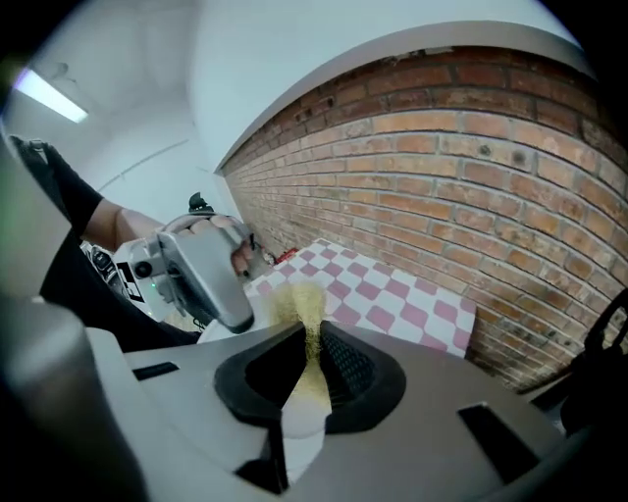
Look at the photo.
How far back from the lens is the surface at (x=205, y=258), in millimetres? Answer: Its depth is about 92 millimetres.
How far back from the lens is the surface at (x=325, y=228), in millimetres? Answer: Its depth is about 810 millimetres.
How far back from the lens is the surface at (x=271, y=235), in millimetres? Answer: Its depth is about 1664 millimetres.
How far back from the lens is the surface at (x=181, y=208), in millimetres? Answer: Its depth is about 1967 millimetres.
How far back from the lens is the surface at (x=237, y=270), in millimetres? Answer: Its depth is about 128 millimetres.
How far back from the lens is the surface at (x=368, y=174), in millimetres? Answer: Its depth is about 455 millimetres.
